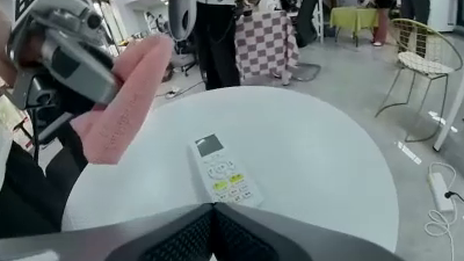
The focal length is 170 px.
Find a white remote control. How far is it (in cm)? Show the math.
Pixel: (226, 182)
Edge pixels: (204, 183), (241, 166)
Size in pixels = √((241 − 204)² + (183 − 166)²) = 41 px
Physical size ≈ 5.0 cm
Depth = focal length × physical size ÷ size in pixels = 170 × 5.0 ÷ 41 = 20.7 cm
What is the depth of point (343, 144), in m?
0.219
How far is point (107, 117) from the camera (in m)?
0.126
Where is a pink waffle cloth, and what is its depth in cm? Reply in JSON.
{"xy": [106, 131], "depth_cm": 12.6}
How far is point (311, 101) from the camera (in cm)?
31.9
